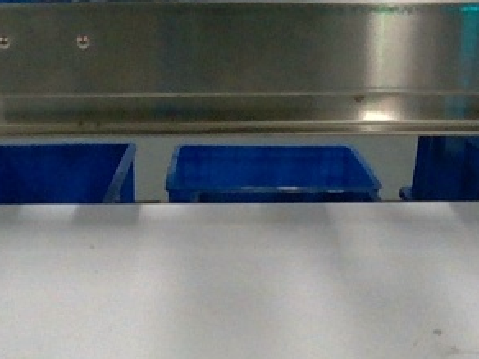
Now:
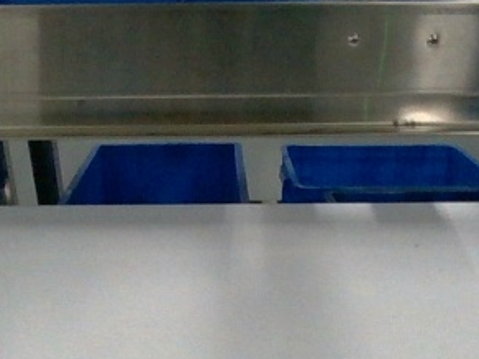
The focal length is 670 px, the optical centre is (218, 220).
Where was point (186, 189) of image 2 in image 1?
[80, 189]
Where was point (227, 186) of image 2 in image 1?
[120, 186]
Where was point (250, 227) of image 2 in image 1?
out of view
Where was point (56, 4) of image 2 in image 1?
out of view
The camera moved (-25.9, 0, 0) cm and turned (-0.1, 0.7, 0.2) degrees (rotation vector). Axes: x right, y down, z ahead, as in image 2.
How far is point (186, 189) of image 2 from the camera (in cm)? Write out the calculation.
In image 1: (80, 189)
Lens distortion: small
Corrected for the turn = (80, 189) rotated by (0.1, -0.7, -0.2) degrees = (71, 188)
Disparity in x = 71 − 186 = -115 px
Pixels from centre = 71 − 218 = -147 px
Depth = (focal length × move right − pixels from centre × move ahead) ÷ disparity = (670 × (-25.9) − (-147) × 0) ÷ (-115) = (-17353 − 0) ÷ (-115) = -17353 ÷ (-115) = 150.9 cm
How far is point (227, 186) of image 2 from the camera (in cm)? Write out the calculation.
In image 1: (120, 186)
Lens distortion: small
Corrected for the turn = (120, 186) rotated by (0.1, -0.7, -0.2) degrees = (111, 185)
Disparity in x = 111 − 227 = -116 px
Pixels from centre = 111 − 218 = -107 px
Depth = (focal length × move right − pixels from centre × move ahead) ÷ disparity = (670 × (-25.9) − (-107) × 0) ÷ (-116) = (-17353 − 0) ÷ (-116) = -17353 ÷ (-116) = 149.6 cm
